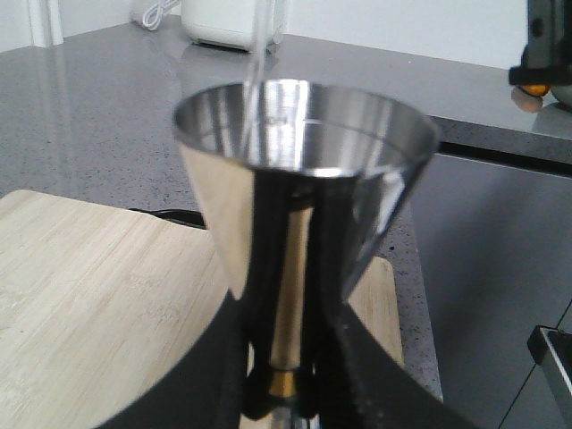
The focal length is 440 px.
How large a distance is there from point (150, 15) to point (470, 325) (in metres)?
0.959

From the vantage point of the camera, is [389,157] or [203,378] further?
[389,157]

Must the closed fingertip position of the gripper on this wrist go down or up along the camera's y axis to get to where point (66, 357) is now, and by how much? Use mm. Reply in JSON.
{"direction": "down", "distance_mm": 41}

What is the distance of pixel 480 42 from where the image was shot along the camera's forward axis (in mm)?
1178

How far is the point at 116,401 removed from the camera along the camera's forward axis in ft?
0.621

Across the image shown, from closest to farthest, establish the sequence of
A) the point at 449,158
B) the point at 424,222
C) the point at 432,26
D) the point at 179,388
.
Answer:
the point at 179,388 < the point at 449,158 < the point at 424,222 < the point at 432,26

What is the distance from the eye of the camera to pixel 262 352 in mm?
84

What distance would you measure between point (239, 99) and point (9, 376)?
17.3cm

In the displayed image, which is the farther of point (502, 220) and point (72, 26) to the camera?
point (72, 26)

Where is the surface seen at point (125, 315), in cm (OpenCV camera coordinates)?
(-8.4, 6.2, 23.2)

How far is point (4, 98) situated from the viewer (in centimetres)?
53.4

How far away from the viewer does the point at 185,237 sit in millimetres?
300

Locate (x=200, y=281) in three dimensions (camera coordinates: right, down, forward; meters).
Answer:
(-0.051, 0.050, 0.262)

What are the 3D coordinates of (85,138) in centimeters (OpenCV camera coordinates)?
(-21.0, -6.0, 46.3)

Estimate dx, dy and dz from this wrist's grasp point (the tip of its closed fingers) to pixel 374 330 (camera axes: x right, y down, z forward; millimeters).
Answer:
(49, 41, 128)

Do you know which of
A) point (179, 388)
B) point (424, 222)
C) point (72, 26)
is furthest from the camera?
point (72, 26)

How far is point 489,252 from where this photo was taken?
0.797m

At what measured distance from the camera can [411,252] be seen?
1.167 feet

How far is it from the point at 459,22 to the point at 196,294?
1.165 metres

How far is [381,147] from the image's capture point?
0.103m

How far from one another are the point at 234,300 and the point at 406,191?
42mm

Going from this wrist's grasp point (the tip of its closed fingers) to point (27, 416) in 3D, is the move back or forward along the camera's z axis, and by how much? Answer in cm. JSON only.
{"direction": "forward", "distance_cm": 6.2}

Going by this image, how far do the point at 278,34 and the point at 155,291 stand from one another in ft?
2.766

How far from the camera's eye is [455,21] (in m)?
1.168

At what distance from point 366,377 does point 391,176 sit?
0.032 metres

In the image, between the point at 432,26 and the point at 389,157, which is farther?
the point at 432,26

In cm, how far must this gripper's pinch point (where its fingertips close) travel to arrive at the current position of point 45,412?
13.0
